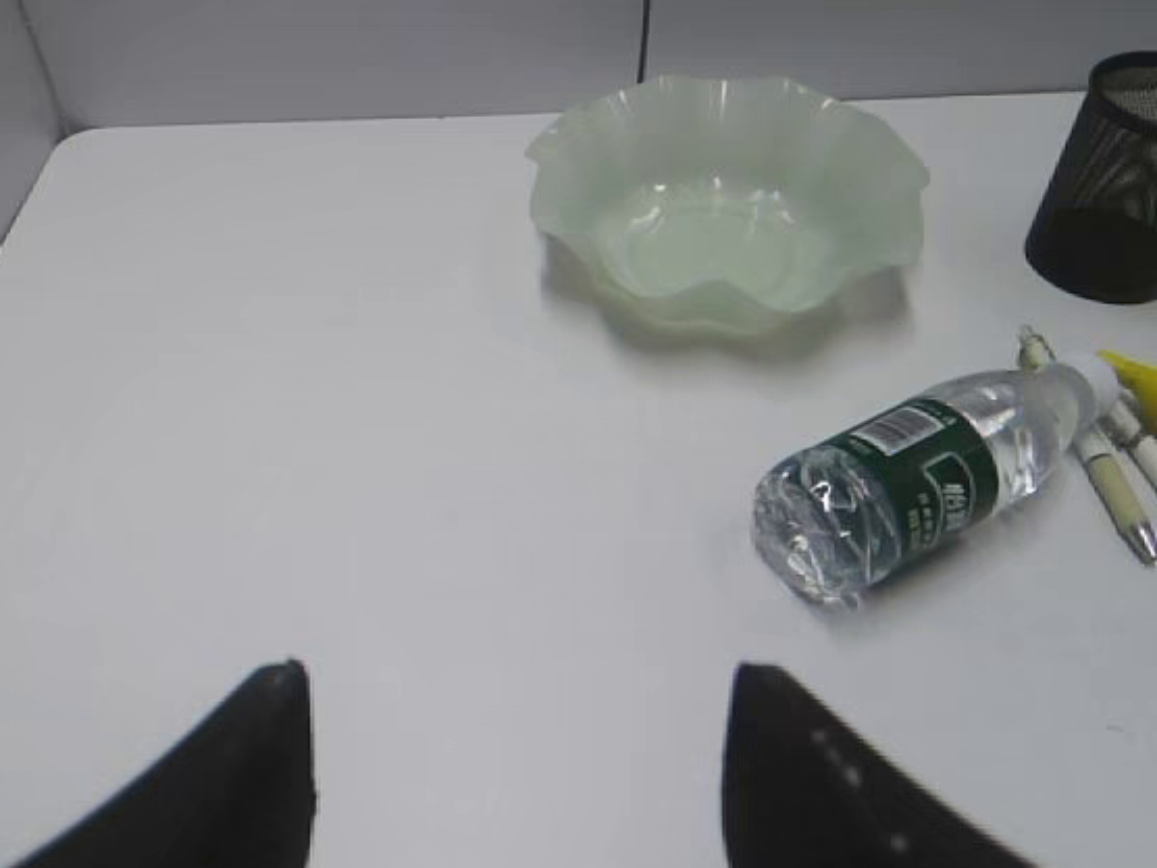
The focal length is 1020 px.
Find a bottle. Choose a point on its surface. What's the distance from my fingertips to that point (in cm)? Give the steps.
Where the fingertips would meet: pixel (514, 763), depth ≈ 12.0 cm
Bottle: pixel (908, 481), depth ≈ 39.4 cm
Ahead = object depth - fingertip depth = 39.4 - 12.0 = 27.4 cm
Right of the fingertips ≈ 15.7 cm
Down from the fingertips ≈ -2.8 cm
Straight-line distance = √(ahead² + right² + down²) = √(27.4² + 15.7² + (-2.8)²) = 31.7 cm
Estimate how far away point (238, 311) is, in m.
0.565
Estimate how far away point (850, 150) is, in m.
0.579
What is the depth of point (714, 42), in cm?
67.8
